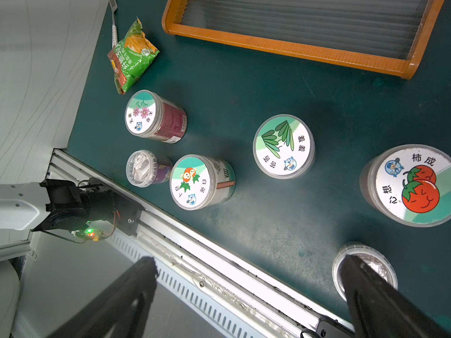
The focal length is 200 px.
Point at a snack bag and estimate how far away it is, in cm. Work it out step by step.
Position in the image: (134, 53)
Edges: (116, 45), (145, 69)
Size in the image = √((145 − 116)² + (69 − 45)²) = 38 px
Physical size ≈ 9.4 cm
Depth = focal length × physical size ÷ size in the image = 200 × 9.4 ÷ 38 = 49.5 cm
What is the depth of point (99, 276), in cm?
48.6
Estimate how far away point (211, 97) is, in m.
0.43
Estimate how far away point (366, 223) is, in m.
0.30
